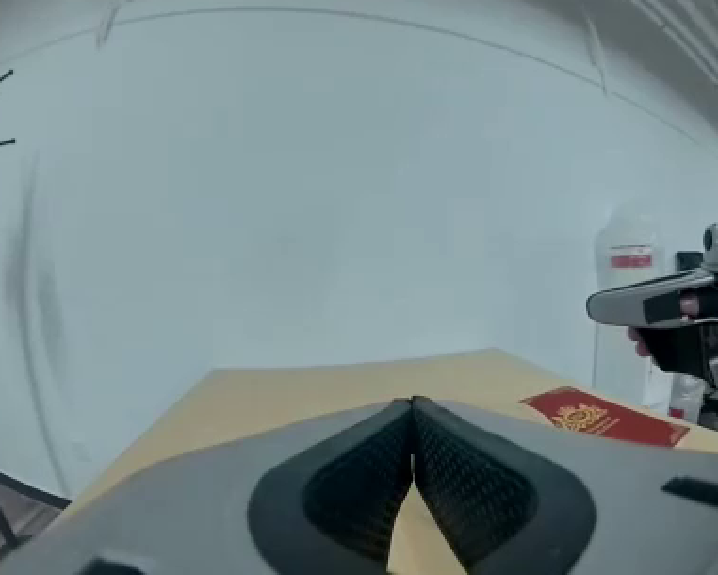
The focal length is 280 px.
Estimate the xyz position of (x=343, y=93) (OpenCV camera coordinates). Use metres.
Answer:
(-0.071, -0.685, 0.880)

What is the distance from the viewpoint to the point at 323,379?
79.6 centimetres

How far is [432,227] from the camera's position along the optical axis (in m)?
0.945

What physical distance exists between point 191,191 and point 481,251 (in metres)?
1.021

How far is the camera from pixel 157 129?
31.85 inches

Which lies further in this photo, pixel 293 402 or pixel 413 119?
pixel 413 119

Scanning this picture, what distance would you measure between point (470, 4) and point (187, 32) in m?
1.273

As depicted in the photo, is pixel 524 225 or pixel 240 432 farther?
pixel 524 225

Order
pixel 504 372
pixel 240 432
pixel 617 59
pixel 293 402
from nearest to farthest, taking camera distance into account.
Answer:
pixel 240 432 < pixel 293 402 < pixel 504 372 < pixel 617 59

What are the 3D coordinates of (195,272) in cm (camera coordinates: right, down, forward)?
(-52.1, -4.0, 86.0)

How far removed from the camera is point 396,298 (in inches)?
37.17

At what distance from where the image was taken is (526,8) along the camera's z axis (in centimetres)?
95.1

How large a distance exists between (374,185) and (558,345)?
1014 millimetres

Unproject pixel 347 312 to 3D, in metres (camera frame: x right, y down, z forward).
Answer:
(-0.037, 0.080, 0.926)

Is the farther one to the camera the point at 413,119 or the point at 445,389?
the point at 413,119

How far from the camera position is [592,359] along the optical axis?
3.505ft

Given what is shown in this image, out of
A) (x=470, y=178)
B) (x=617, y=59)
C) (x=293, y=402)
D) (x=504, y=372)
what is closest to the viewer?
(x=293, y=402)

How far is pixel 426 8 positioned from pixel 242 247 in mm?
1278

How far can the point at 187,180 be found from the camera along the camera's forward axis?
0.837m

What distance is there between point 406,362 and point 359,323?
0.201m

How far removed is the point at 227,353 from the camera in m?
0.886

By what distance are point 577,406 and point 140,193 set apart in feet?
4.275

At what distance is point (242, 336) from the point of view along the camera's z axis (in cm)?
88.9
